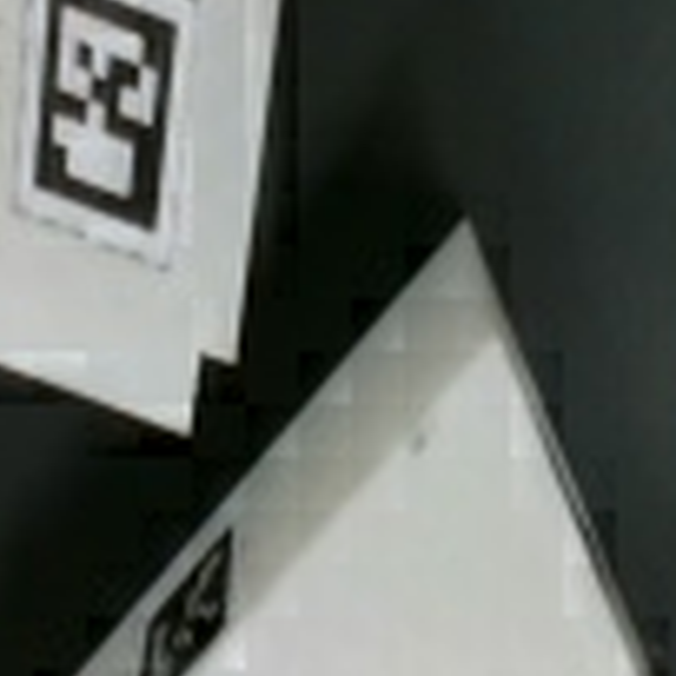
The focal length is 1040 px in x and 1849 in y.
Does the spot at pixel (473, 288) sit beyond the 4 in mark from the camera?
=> Yes.
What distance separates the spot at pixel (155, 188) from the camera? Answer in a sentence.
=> In camera coordinates, the spot at pixel (155, 188) has a depth of 6.5 in.
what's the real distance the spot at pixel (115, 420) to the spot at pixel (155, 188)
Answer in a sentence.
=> As the crow flies, the spot at pixel (115, 420) to the spot at pixel (155, 188) is 1.2 in.
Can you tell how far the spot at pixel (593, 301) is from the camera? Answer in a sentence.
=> The z-distance from the camera to the spot at pixel (593, 301) is 7.2 in.
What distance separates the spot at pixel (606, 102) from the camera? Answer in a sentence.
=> In camera coordinates, the spot at pixel (606, 102) has a depth of 7.0 in.
